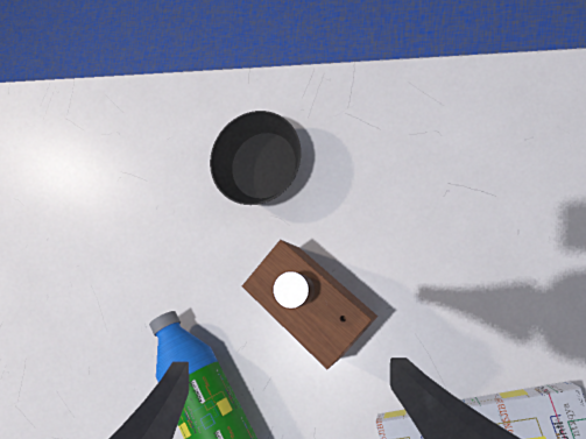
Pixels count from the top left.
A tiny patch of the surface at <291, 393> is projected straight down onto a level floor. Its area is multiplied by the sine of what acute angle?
90°

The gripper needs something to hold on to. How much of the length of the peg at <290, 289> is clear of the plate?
2.5cm

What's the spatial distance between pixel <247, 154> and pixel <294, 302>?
19.9cm

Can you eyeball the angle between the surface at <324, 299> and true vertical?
90°

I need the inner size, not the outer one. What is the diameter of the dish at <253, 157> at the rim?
9.7cm

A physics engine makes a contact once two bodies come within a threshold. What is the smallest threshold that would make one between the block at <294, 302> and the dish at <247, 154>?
4.9cm

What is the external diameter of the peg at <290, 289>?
2.8cm

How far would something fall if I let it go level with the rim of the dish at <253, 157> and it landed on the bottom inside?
2.8cm

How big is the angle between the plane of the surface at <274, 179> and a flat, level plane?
0°

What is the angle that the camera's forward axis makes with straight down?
19°

